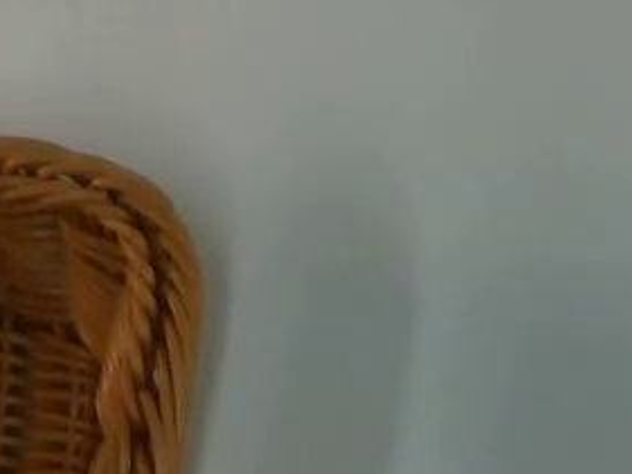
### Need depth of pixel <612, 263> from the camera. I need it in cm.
38.0 cm from the camera.

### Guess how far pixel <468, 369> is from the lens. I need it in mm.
Roughly 372 mm.

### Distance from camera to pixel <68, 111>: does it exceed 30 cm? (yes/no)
yes

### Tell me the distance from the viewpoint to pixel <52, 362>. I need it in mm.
It's about 367 mm away.

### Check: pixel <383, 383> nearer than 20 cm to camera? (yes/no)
no

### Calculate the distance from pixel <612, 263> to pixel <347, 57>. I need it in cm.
Estimated: 9.8 cm.

